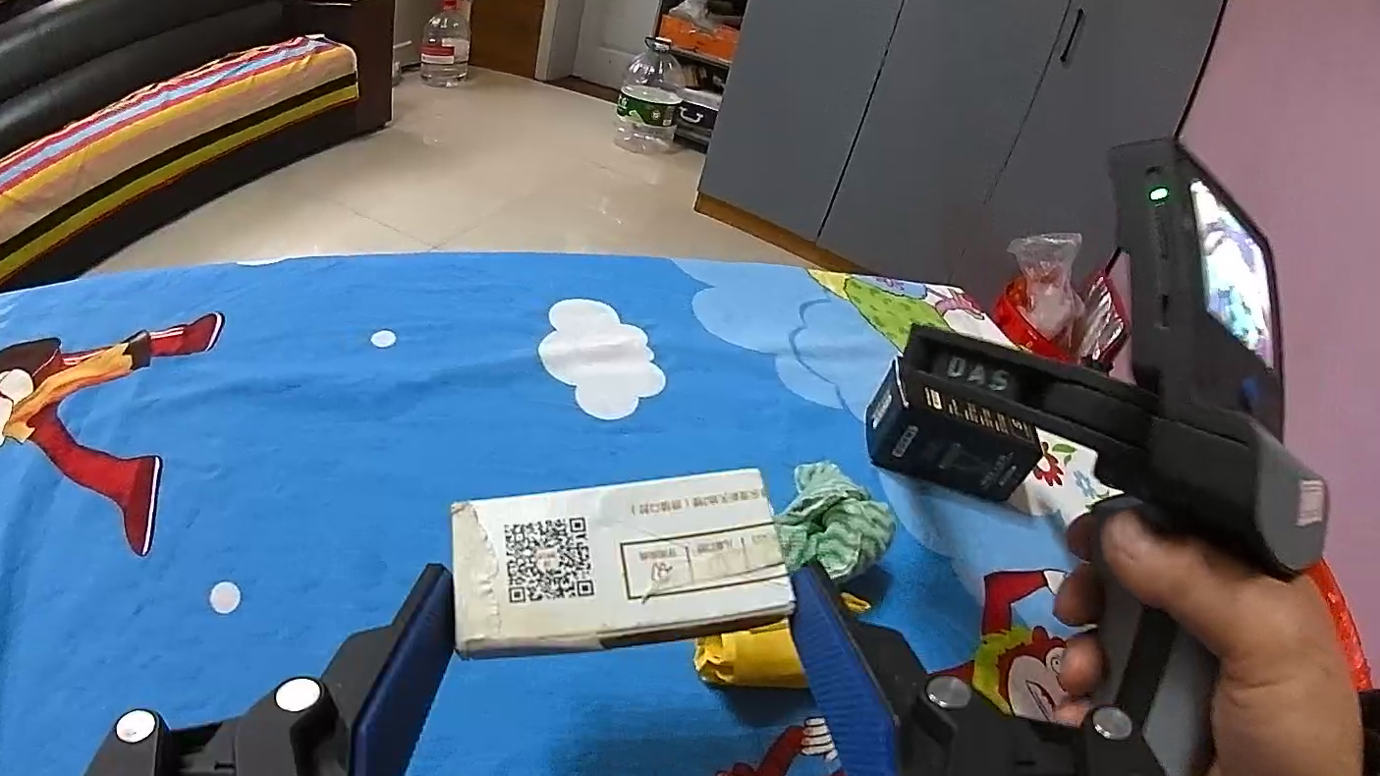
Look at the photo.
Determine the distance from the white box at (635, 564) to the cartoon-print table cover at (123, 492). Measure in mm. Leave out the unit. 221
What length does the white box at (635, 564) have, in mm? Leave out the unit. 64
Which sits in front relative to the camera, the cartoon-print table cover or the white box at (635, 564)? white box
